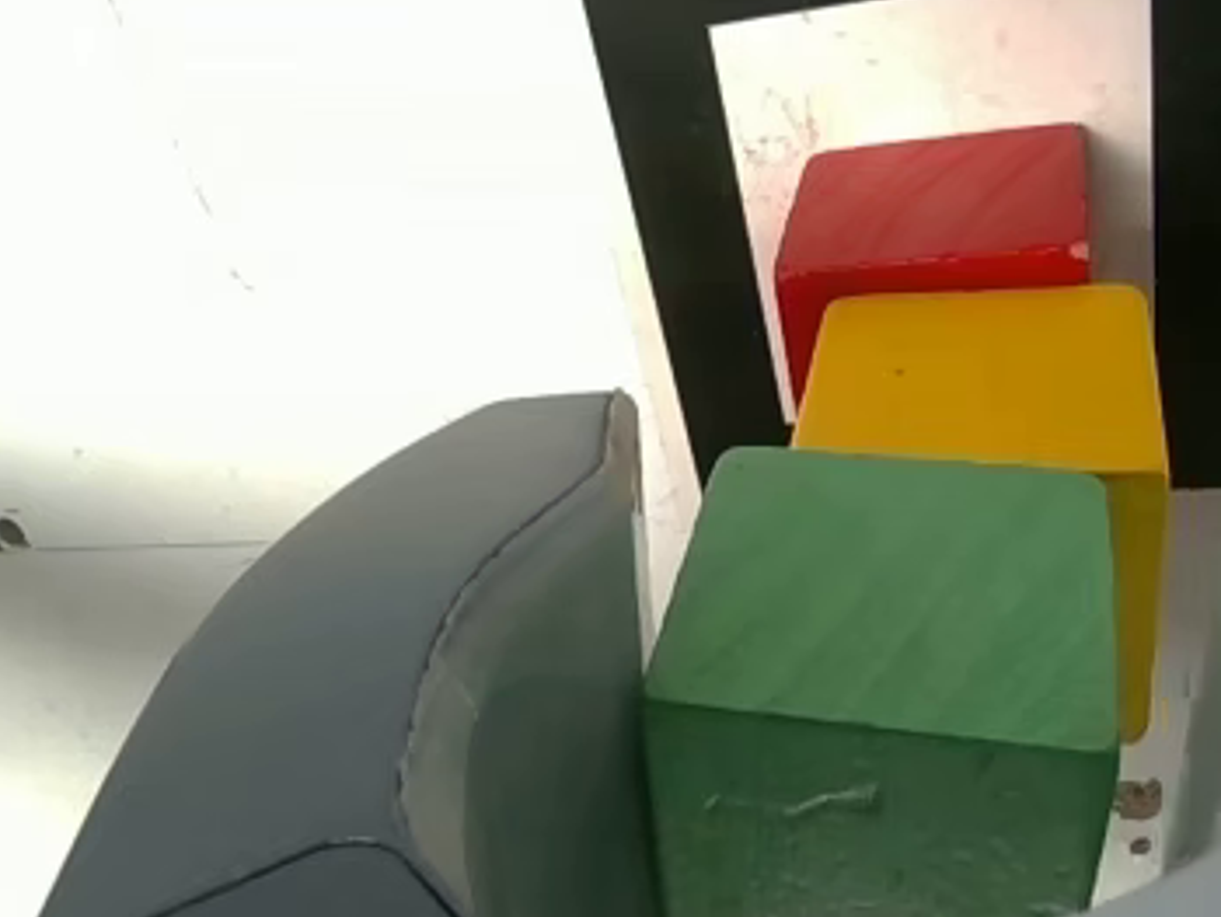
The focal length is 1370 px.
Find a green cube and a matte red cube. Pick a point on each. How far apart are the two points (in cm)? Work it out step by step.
Green cube: pixel (884, 678), depth ≈ 11.5 cm
Matte red cube: pixel (961, 214), depth ≈ 18.2 cm
Offset in the image plane ≈ 6.0 cm
Depth offset = 18.2 − 11.5 = 6.7 cm
Total distance = √(offset in the image plane² + depth offset²) = √(6.0² + 6.7²) = 9.0 cm
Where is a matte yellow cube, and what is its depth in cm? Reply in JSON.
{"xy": [954, 374], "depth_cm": 16.0}
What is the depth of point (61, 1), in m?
0.22
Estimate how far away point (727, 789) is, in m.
0.12
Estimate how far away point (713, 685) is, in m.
0.12
